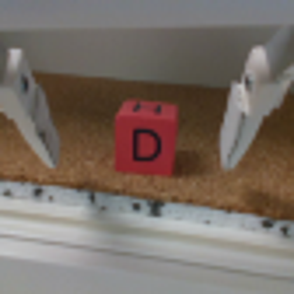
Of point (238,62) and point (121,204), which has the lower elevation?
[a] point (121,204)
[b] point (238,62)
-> [a]
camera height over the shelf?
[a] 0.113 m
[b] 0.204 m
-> [a]
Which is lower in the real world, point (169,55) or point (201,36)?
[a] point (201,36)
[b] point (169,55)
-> [b]
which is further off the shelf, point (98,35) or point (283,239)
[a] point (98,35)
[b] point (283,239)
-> [a]
